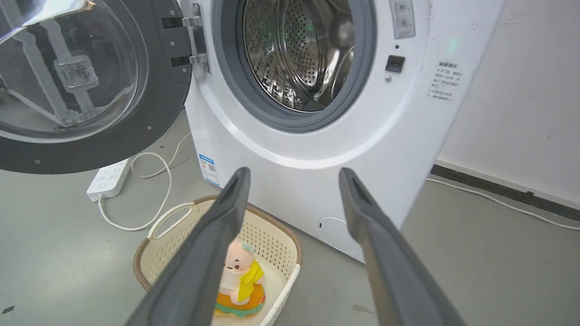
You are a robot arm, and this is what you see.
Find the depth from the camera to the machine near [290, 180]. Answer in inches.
21.0 in
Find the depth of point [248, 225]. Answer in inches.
21.1 in
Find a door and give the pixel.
[168, 113]
